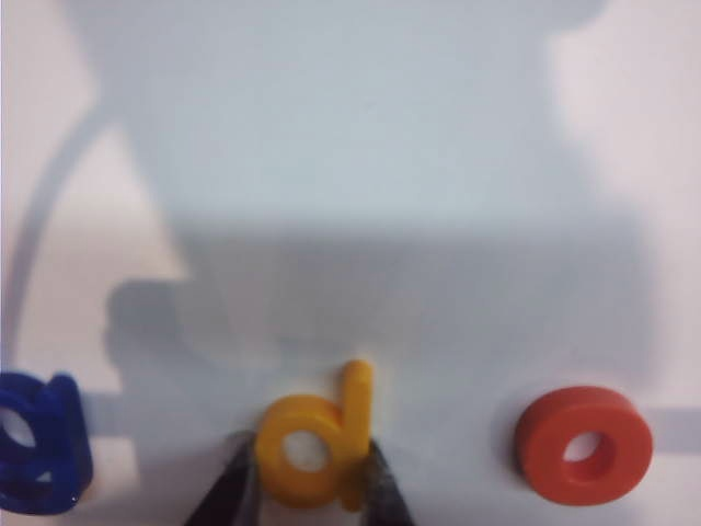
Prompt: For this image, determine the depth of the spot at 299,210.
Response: Its depth is about 8.5 cm.

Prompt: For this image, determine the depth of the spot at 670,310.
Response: Its depth is about 9.1 cm.

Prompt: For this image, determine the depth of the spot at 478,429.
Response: Its depth is about 10.1 cm.

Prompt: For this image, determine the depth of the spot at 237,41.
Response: Its depth is about 7.6 cm.

